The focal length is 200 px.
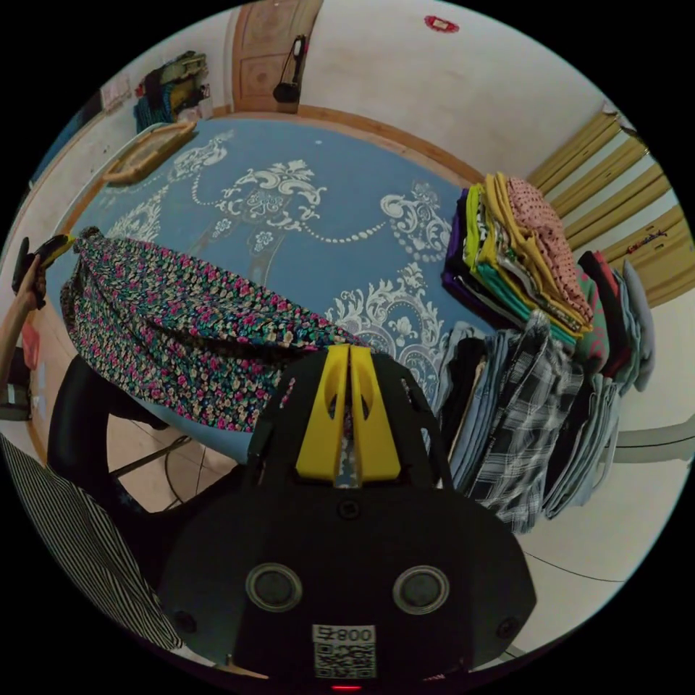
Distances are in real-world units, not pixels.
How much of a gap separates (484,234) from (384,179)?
402 mm

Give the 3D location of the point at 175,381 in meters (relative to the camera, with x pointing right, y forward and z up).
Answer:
(-0.355, 0.323, -0.055)

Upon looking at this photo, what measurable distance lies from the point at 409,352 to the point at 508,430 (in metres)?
0.267

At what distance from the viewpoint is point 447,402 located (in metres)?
0.391

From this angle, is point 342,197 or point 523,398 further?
point 342,197

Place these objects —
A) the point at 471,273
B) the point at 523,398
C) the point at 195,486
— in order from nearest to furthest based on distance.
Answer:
the point at 523,398 → the point at 471,273 → the point at 195,486

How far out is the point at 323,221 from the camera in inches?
18.37

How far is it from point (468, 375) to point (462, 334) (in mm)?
121

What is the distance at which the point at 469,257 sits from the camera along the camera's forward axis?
1.330 ft

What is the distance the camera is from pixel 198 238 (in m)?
0.392

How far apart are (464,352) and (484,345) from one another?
0.152 feet

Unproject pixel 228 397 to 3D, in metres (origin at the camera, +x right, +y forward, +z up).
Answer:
(-0.233, 0.346, -0.083)

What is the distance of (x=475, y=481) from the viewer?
0.798 feet

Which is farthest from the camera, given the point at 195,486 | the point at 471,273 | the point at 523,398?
the point at 195,486

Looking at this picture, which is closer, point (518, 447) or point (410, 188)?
point (518, 447)

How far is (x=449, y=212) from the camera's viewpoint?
58.1cm

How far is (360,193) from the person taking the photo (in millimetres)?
509

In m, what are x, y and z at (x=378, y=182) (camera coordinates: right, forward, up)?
(0.094, 0.533, 0.573)

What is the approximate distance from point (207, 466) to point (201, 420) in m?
0.862

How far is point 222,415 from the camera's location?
1.107 feet

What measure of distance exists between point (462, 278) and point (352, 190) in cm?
41.7

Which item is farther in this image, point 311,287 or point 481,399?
point 311,287

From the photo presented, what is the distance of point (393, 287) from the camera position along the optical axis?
47.3 centimetres
